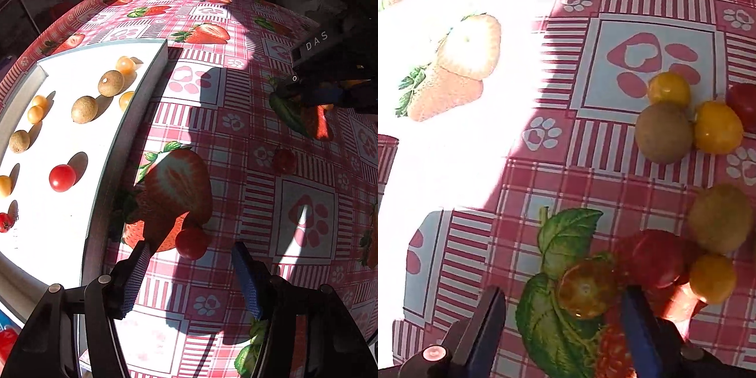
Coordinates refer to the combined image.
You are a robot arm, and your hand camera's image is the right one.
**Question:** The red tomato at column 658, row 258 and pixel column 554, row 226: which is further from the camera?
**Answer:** Pixel column 554, row 226 is deeper.

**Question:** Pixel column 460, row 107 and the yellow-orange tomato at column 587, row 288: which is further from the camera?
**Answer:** Pixel column 460, row 107 is deeper.

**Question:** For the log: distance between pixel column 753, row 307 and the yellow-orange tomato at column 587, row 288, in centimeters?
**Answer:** About 7.5 cm, straight-line.

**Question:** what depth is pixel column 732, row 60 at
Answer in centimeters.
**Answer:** About 13.7 cm from the camera.

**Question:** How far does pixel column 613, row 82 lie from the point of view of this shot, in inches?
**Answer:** I'd estimate 5.8 in.

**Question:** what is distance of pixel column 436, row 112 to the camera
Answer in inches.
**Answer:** Approximately 6.7 in.

